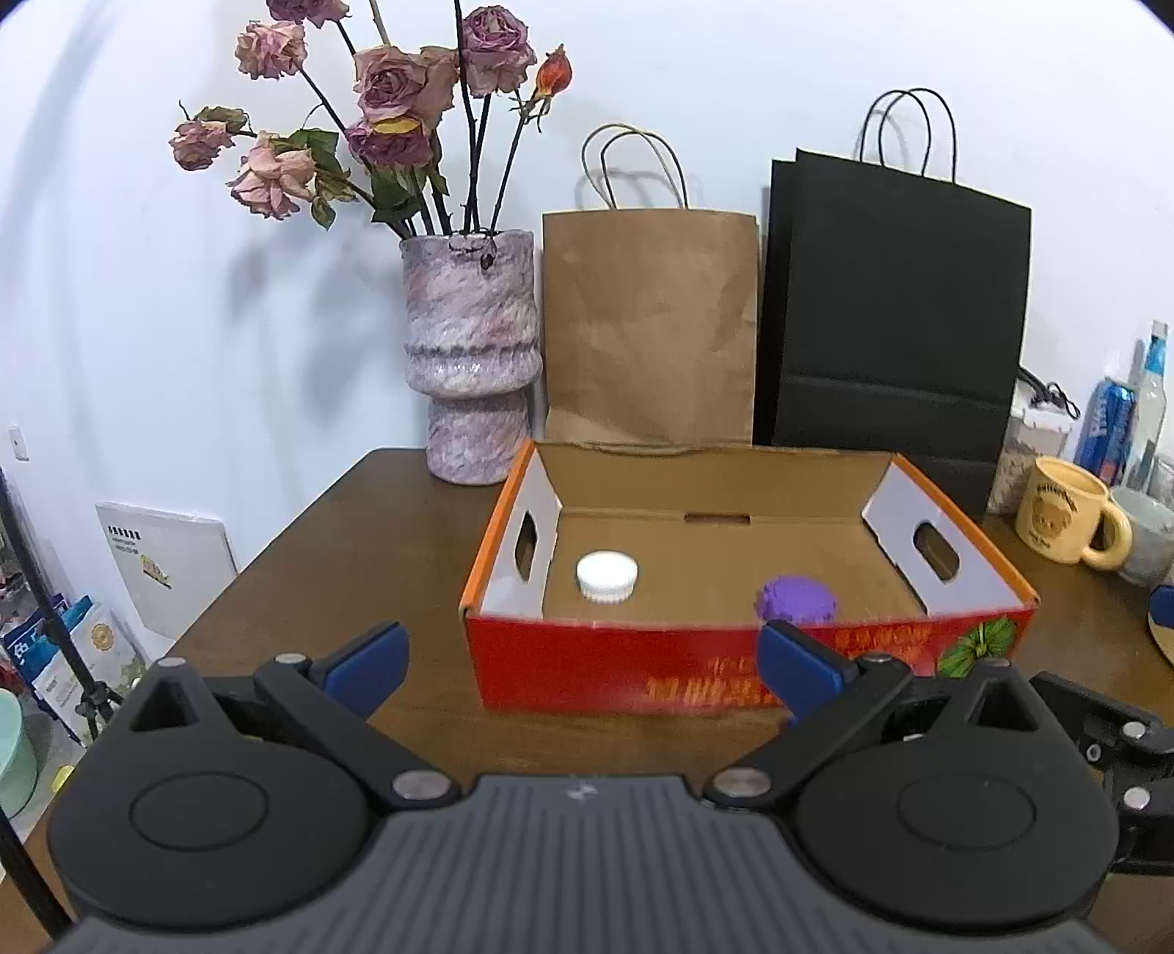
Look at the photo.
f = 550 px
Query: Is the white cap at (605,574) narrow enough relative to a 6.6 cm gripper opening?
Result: yep
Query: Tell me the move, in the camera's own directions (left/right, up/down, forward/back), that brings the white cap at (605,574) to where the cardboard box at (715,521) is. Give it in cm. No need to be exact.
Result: right by 10, up by 3, forward by 10
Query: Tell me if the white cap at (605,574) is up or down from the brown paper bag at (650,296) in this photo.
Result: down
